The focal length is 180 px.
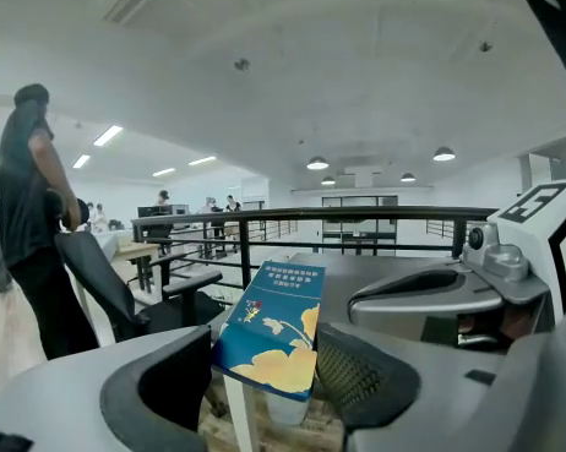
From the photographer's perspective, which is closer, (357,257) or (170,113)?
(357,257)

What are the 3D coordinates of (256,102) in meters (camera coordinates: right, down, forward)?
(-0.508, -2.605, 3.485)

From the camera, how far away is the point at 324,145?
216.79 inches

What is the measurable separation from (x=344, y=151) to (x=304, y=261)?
601.1 centimetres

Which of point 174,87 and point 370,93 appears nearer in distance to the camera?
point 174,87

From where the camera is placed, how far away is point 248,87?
304.1cm

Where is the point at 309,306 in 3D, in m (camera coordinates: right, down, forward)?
(0.018, 0.053, 0.116)

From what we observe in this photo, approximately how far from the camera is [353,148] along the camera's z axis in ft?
18.84

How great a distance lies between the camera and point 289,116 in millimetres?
4080

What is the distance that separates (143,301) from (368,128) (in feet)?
19.51

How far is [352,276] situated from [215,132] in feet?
11.58

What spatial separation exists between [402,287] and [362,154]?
7061 millimetres

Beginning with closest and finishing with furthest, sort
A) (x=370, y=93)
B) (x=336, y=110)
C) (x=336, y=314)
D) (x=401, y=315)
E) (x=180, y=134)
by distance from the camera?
(x=401, y=315), (x=336, y=314), (x=180, y=134), (x=370, y=93), (x=336, y=110)

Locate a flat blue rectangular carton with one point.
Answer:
(276, 321)

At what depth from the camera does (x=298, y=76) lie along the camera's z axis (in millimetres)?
2903

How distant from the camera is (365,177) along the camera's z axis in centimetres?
666.9

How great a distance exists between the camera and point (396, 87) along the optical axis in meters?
3.00

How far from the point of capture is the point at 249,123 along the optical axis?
383.4cm

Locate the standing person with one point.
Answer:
(36, 229)
